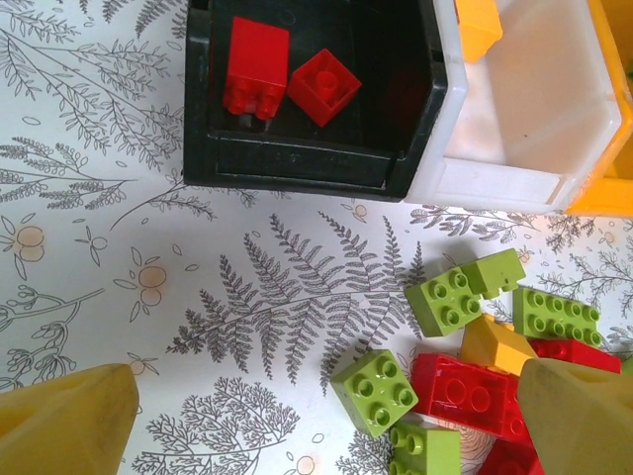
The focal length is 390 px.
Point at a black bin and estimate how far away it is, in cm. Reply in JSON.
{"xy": [366, 153], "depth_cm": 20.0}
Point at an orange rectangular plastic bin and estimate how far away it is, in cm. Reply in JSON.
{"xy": [607, 197], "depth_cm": 26.1}
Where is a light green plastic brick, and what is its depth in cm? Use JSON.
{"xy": [546, 316], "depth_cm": 25.4}
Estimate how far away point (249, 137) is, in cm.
18.0
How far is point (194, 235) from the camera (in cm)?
20.5
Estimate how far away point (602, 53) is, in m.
0.24
